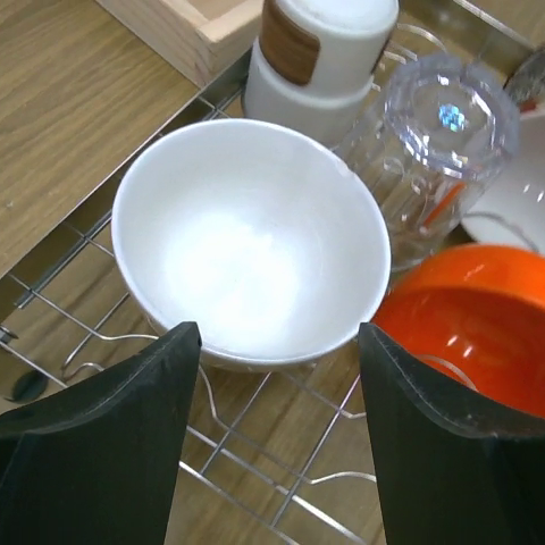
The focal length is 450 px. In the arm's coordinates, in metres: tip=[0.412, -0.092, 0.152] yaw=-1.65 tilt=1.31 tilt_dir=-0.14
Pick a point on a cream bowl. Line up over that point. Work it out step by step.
Cream bowl: pixel (250, 237)
Spot straight below the gripper: (243, 399)
Offset right in the picture ≈ -0.006 m
Offset up in the picture ≈ 0.068 m
Picture right, in the arm's axes = (cos(yaw), sin(yaw)) = (cos(-1.65), sin(-1.65)) = (-0.079, -0.997)
Picture up, in the arm's axes = (-sin(yaw), cos(yaw)) = (0.997, -0.079)
Move = offset right × picture right + offset up × picture up = -0.006 × (-0.079, -0.997) + 0.068 × (0.997, -0.079) = (0.068, 0.001) m
Target = tip + move = (0.412, -0.092) + (0.068, 0.001) = (0.480, -0.091) m
Distance to move = √(0.068² + 0.001²) = 0.068 m
Lined up before moving (within 0.02 m)? 0.068 ≥ 0.02, so no
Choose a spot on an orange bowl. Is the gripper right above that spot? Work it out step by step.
Orange bowl: pixel (496, 311)
Spot straight below the gripper: (243, 399)
Offset right in the picture ≈ 0.120 m
Offset up in the picture ≈ 0.033 m
Picture right, in the arm's axes = (cos(yaw), sin(yaw)) = (cos(-1.65), sin(-1.65)) = (-0.079, -0.997)
Picture up, in the arm's axes = (-sin(yaw), cos(yaw)) = (0.997, -0.079)
Move = offset right × picture right + offset up × picture up = 0.120 × (-0.079, -0.997) + 0.033 × (0.997, -0.079) = (0.023, -0.122) m
Target = tip + move = (0.412, -0.092) + (0.023, -0.122) = (0.435, -0.214) m
Distance to move = √(0.023² + (-0.122)²) = 0.124 m
Lined up (within 0.02 m)? 0.124 ≥ 0.02, so no
